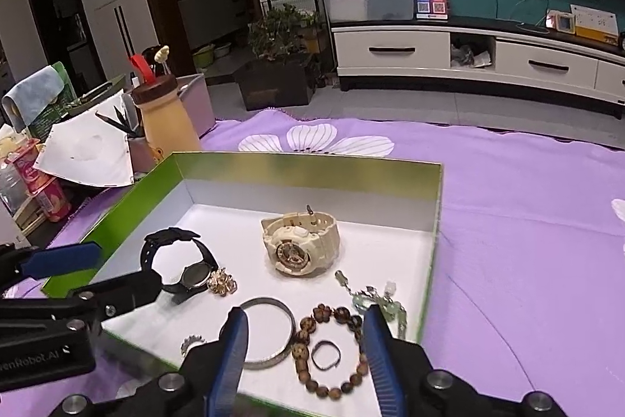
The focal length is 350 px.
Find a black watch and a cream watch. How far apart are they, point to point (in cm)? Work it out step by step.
Black watch: at (195, 274), depth ~ 30.0 cm
Cream watch: at (301, 241), depth ~ 26.4 cm
Offset in the image plane ~ 10.2 cm
Depth offset = 30.0 - 26.4 = 3.6 cm
Total distance = sqrt(offset in the image plane**2 + depth offset**2) = sqrt(10.2**2 + 3.6**2) = 10.8 cm
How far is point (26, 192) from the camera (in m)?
0.472
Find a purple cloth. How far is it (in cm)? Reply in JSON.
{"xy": [538, 299], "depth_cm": 22.6}
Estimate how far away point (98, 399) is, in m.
0.217
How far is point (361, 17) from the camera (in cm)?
151.5
